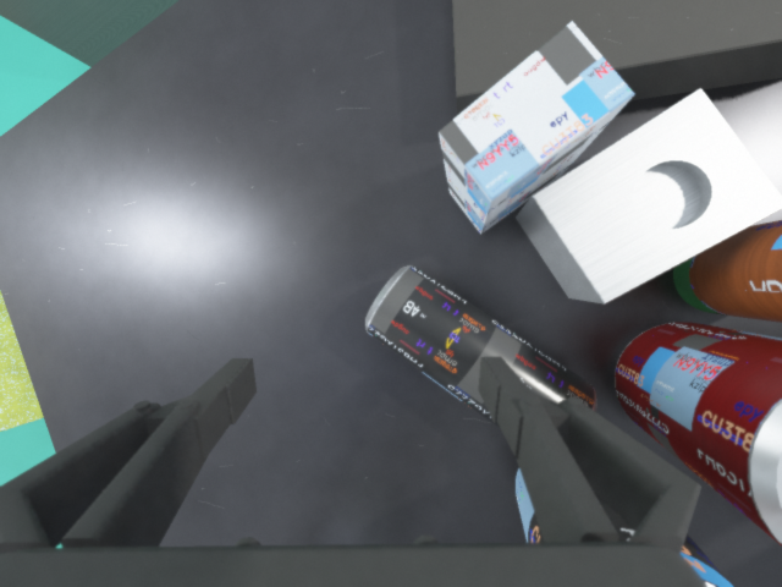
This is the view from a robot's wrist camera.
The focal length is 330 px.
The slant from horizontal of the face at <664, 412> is 90°.
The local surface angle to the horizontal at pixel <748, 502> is 89°.
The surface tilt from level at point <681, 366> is 90°.
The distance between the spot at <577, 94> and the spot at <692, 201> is 8.6 cm.
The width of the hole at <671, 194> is 3.2 cm.
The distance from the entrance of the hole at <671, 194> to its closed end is 0.8 cm.
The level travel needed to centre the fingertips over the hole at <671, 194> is 16.1 cm.
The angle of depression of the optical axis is 77°.
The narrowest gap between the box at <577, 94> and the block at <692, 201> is 0.4 cm.
